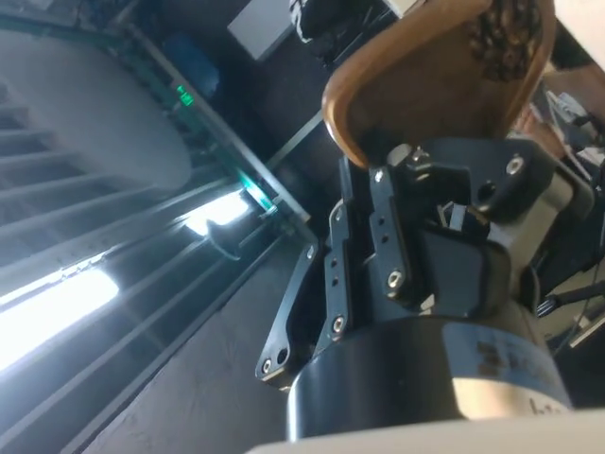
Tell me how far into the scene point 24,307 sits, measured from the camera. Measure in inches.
83.1 inches, roughly.
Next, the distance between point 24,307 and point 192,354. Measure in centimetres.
Close to 85.3 centimetres.
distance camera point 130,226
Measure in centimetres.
Somewhere near 296.5 centimetres.
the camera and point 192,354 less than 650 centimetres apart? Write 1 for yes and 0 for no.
1
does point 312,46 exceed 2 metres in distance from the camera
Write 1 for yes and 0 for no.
1
